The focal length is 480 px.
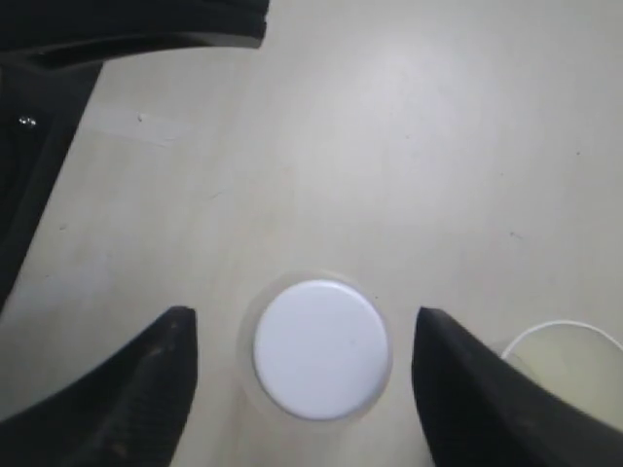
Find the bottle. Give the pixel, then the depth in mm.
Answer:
(322, 347), 139 mm

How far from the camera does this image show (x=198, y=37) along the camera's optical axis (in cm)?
13.4

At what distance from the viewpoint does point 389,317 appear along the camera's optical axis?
296mm

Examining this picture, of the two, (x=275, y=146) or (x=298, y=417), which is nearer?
(x=298, y=417)

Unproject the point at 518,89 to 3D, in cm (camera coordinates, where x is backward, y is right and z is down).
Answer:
(-34.7, 14.9, -8.9)

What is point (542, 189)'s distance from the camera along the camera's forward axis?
0.32 meters

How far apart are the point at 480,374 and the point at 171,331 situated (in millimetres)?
61

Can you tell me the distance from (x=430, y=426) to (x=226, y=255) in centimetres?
21.7

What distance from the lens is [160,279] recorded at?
303 mm

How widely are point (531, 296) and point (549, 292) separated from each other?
0.01 metres

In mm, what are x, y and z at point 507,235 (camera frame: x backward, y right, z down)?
(-313, 128, 15)

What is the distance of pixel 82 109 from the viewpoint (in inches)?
13.36

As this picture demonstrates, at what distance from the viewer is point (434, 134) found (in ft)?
1.10

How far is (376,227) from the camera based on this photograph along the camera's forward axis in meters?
0.31

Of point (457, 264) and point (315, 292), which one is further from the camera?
point (457, 264)

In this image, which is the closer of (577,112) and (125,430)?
(125,430)

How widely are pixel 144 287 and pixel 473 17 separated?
1.006 ft

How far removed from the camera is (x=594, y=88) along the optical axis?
0.35m
